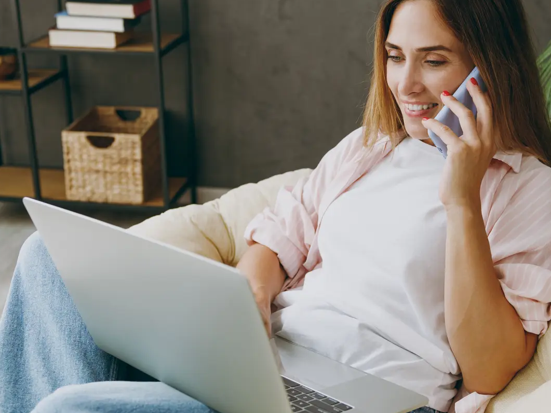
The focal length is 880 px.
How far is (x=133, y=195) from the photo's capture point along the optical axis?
292 cm

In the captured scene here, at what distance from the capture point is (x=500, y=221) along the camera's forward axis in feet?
4.29

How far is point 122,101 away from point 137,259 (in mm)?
2224

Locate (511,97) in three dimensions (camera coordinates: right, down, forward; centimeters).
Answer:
(36, -17, 135)

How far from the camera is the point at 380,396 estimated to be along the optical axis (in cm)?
116

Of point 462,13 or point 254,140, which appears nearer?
point 462,13

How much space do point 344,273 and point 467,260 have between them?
0.77ft

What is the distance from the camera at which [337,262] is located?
139 cm

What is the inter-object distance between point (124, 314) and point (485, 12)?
2.24ft

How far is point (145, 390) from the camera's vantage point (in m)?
1.12

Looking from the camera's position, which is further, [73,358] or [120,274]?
[73,358]

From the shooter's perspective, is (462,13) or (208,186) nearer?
(462,13)

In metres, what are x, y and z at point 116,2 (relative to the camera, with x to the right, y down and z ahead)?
(-0.49, -0.63, 2.73)

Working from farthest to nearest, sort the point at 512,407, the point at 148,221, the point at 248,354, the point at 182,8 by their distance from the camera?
the point at 182,8 → the point at 148,221 → the point at 512,407 → the point at 248,354

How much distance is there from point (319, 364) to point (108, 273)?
350mm

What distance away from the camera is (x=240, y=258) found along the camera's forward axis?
182 cm

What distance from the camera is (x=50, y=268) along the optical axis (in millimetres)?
1363

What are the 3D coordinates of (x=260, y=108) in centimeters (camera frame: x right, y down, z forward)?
(-5, -34, 306)

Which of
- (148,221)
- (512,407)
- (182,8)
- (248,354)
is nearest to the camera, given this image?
(248,354)

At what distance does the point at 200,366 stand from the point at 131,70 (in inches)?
86.6

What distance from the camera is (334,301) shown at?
4.46ft

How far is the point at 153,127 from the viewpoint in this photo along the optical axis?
2954mm

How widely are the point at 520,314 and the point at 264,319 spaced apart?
38 centimetres
